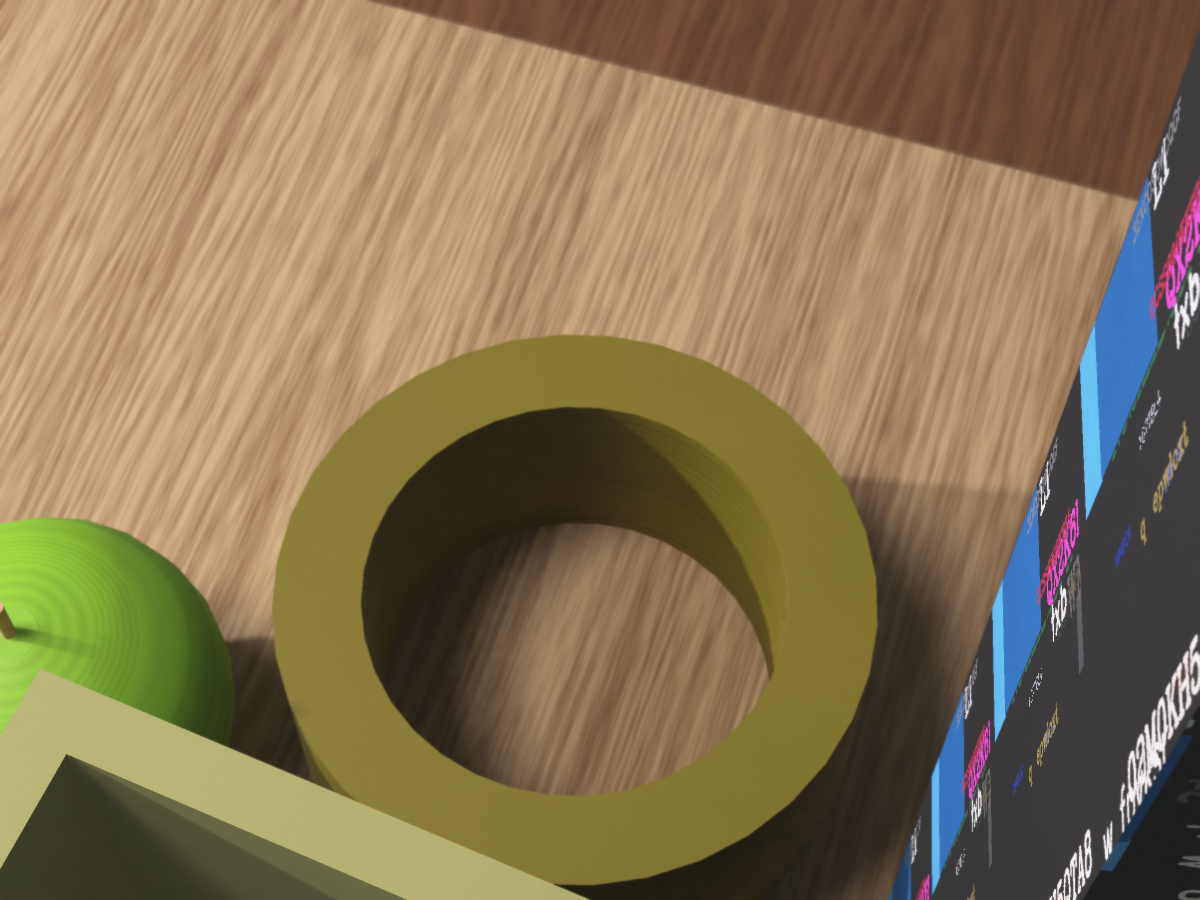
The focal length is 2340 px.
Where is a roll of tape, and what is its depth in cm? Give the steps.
Location: (606, 466)
Edge pixels: (305, 486), (857, 718)
Apparent size = √((857 - 305)² + (718 - 486)²) = 599 px
Actual size ≈ 10.8 cm
Depth = focal length × actual size / apparent size = 2340 × 10.8 / 599 = 42.2 cm
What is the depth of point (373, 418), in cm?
43.3
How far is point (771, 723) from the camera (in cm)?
40.4
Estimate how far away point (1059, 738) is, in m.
0.263
